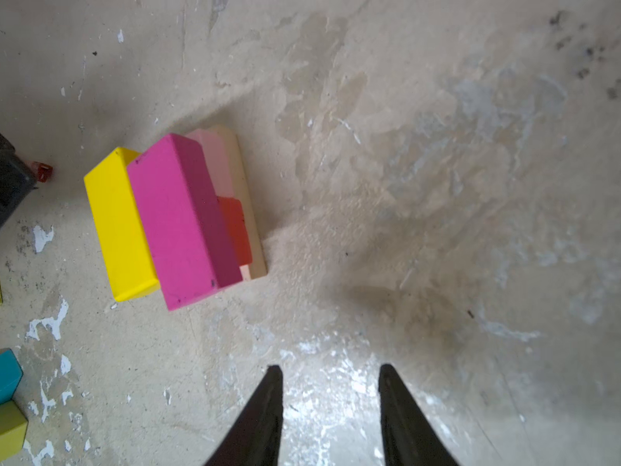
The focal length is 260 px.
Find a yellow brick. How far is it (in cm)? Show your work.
Position in the image: (122, 225)
Opposite edges: (110, 153), (131, 298)
Apparent span = √((131 - 110)² + (298 - 153)²) = 147 px
True span ≈ 6.0 cm
Distance = focal length · true span / apparent span = 260 · 6.0 / 147 = 10.6 cm
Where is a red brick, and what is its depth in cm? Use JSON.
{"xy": [234, 230], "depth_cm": 11.8}
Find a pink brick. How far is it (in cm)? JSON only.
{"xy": [215, 161], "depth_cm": 12.0}
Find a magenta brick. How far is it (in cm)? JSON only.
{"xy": [174, 225], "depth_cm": 10.2}
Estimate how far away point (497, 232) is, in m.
0.103
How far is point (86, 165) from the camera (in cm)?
19.3
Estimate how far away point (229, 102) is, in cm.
14.6
